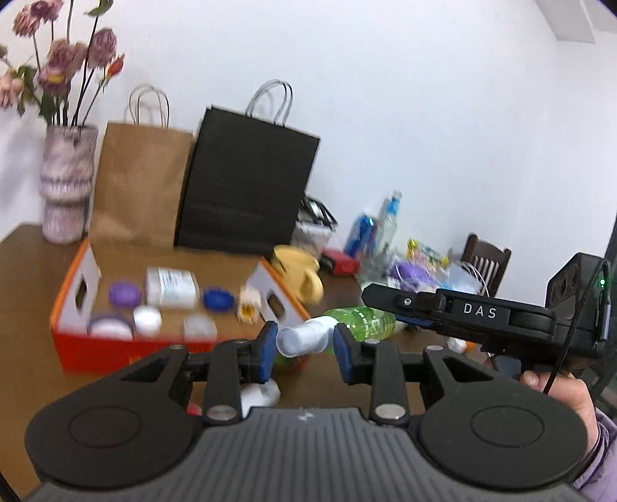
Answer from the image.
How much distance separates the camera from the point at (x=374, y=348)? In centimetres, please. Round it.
10 centimetres
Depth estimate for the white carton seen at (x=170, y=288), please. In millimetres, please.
395 millimetres
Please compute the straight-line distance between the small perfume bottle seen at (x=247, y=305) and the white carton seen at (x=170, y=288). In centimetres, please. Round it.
13 centimetres
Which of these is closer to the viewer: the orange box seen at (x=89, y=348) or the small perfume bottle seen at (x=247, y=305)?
The orange box
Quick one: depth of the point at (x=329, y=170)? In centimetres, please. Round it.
76 centimetres
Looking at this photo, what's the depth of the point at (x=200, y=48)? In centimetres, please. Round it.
49 centimetres
